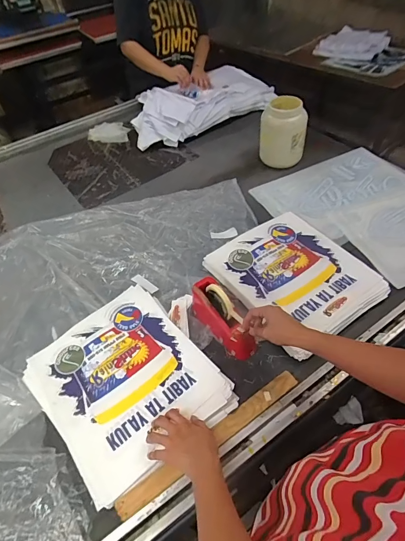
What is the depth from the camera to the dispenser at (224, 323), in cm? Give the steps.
Edges: (195, 282), (248, 358)
Actual size across the line of sight ≈ 22.5 cm
Size in the image = √((248 − 195)² + (358 − 282)²) = 93 px
Focal length ≈ 340 px
Depth = focal length × actual size ÷ size in the image = 340 × 22.5 ÷ 93 = 82.3 cm
